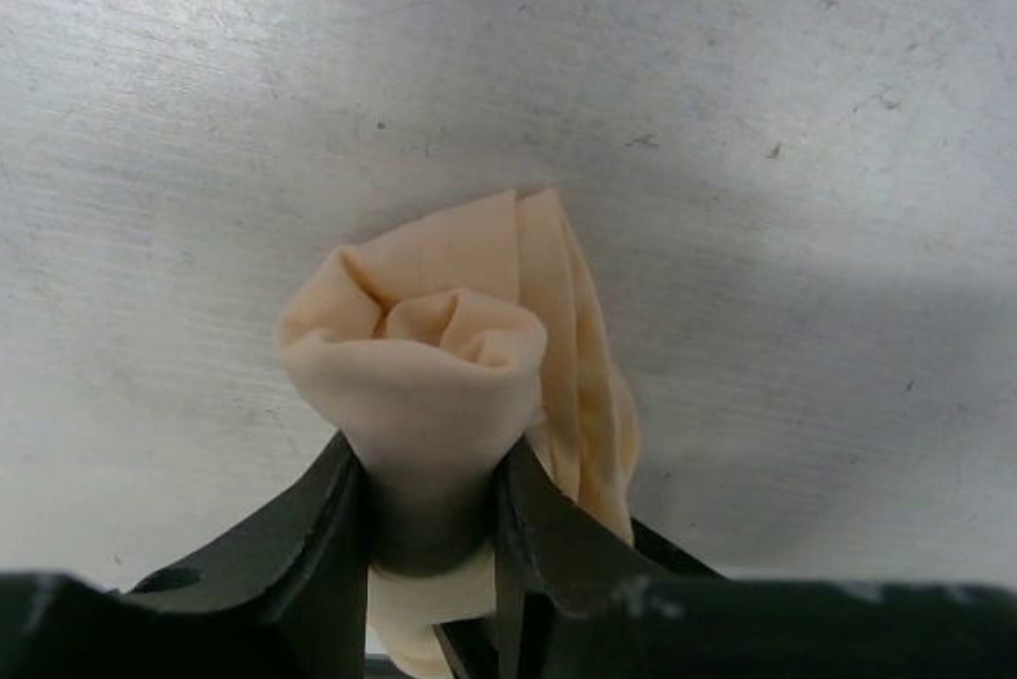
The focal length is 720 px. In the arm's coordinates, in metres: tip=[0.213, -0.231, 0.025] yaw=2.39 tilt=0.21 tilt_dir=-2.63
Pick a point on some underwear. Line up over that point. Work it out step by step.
Underwear: pixel (422, 337)
Going straight down, the gripper lands at: (441, 438)
Gap right in the picture ~ -0.003 m
Gap up in the picture ~ 0.031 m
Picture right, in the arm's axes = (cos(yaw), sin(yaw)) = (cos(2.39), sin(2.39)) = (-0.731, 0.683)
Picture up, in the arm's axes = (-sin(yaw), cos(yaw)) = (-0.683, -0.731)
Move = gap right * picture right + gap up * picture up = -0.003 * (-0.731, 0.683) + 0.031 * (-0.683, -0.731) = (-0.019, -0.025) m
New position = tip + move = (0.213, -0.231) + (-0.019, -0.025) = (0.194, -0.256) m
Length of the move = sqrt((-0.019)**2 + (-0.025)**2) = 0.031 m
Lined up before the move (within 0.02 m)? 0.031 >= 0.02, so no
